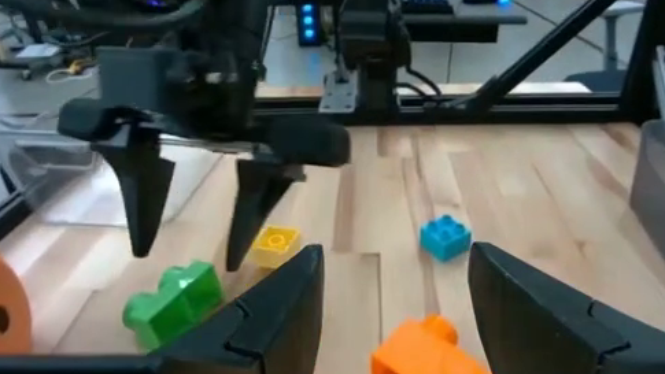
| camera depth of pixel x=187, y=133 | 28.7 centimetres |
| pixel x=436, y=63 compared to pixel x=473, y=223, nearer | pixel x=473, y=223 |
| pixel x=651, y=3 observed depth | 51.4 centimetres |
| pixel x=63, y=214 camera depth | 45.1 centimetres |
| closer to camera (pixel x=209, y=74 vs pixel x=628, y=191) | pixel x=209, y=74 |
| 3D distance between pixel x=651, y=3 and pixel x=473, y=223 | 37.9 centimetres |
